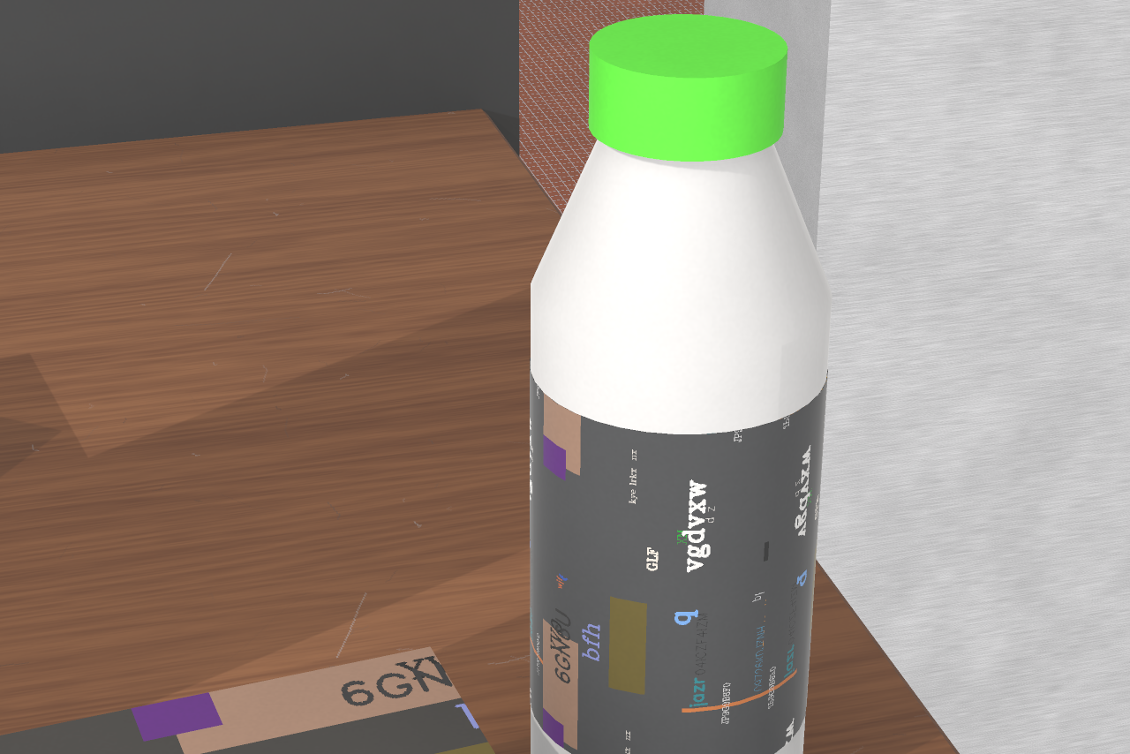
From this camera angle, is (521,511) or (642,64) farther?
(521,511)

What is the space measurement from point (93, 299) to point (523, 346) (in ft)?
0.366

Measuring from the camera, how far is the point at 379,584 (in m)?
0.465

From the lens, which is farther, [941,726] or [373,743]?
[941,726]

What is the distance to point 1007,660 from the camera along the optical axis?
5.099 feet

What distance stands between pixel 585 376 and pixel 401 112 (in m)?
0.360

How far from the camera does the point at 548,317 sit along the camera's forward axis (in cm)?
36.0

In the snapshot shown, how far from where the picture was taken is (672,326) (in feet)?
1.144

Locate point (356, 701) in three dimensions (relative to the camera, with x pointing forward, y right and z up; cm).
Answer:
(37.2, -3.3, -5.2)

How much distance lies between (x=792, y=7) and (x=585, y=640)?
1.027 metres

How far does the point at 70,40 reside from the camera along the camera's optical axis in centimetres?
66.6

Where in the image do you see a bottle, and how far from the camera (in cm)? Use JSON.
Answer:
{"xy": [677, 410], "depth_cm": 35.3}

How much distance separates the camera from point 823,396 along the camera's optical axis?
37.0 cm

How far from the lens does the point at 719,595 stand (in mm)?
369

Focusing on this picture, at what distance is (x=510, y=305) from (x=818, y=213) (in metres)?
0.798

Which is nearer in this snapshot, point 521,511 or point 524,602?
point 524,602

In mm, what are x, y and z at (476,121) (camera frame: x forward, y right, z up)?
(701, -27, 77)

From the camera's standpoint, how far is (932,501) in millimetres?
1478
